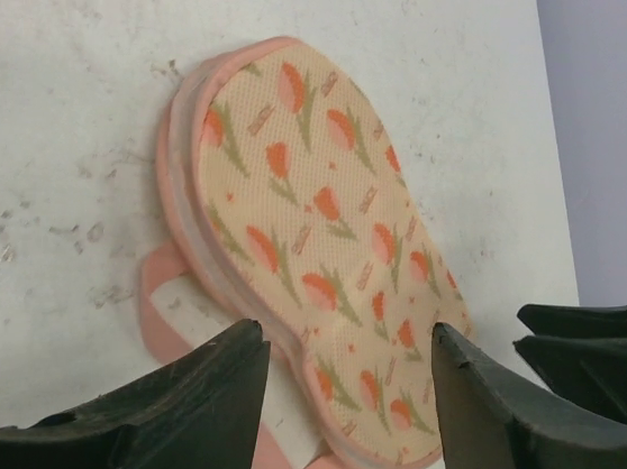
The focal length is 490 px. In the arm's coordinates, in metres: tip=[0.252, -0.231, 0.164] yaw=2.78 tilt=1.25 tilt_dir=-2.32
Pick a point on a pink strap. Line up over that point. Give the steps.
Pink strap: at (164, 266)
Where the gripper would land: (135, 343)
Gap right in the picture ≈ 0.012 m
Gap up in the picture ≈ 0.043 m
Picture right, in the arm's axes = (cos(yaw), sin(yaw)) = (cos(2.78), sin(2.78)) = (-0.935, 0.354)
Picture up, in the arm's axes = (-sin(yaw), cos(yaw)) = (-0.354, -0.935)
Move = gap right · picture right + gap up · picture up = 0.012 · (-0.935, 0.354) + 0.043 · (-0.354, -0.935) = (-0.026, -0.036) m
New position = tip + move = (0.252, -0.231) + (-0.026, -0.036) = (0.226, -0.267) m
Length of the move = √((-0.026)² + (-0.036)²) = 0.044 m
Lined up before the move (within 0.02 m)? 0.044 ≥ 0.02, so no
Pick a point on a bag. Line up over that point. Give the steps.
Bag: at (303, 246)
Where the gripper would land: (135, 343)
Gap right in the picture ≈ 0.085 m
Gap up in the picture ≈ 0.063 m
Picture right, in the arm's axes = (cos(yaw), sin(yaw)) = (cos(2.78), sin(2.78)) = (-0.935, 0.354)
Picture up, in the arm's axes = (-sin(yaw), cos(yaw)) = (-0.354, -0.935)
Move = gap right · picture right + gap up · picture up = 0.085 · (-0.935, 0.354) + 0.063 · (-0.354, -0.935) = (-0.102, -0.029) m
New position = tip + move = (0.252, -0.231) + (-0.102, -0.029) = (0.150, -0.260) m
Length of the move = √((-0.102)² + (-0.029)²) = 0.106 m
Lined up before the move (within 0.02 m)? 0.106 ≥ 0.02, so no
